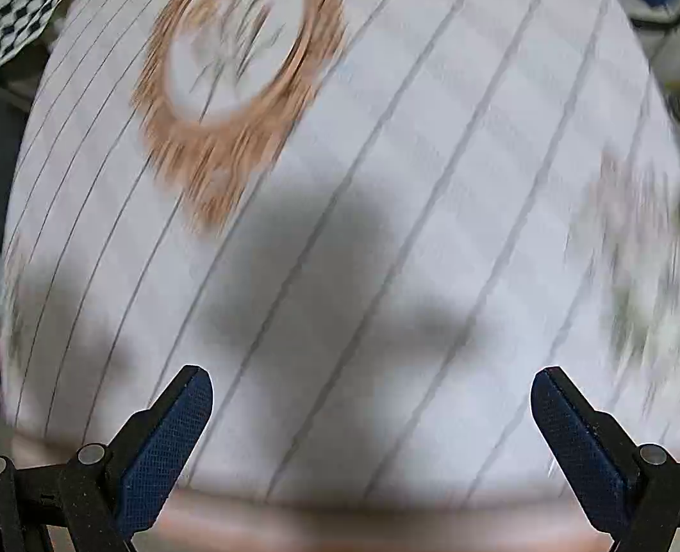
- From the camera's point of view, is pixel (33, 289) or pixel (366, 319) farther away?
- Pixel (33, 289).
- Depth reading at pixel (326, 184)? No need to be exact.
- Around 0.27 metres.
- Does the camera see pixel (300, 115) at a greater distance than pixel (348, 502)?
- Yep.
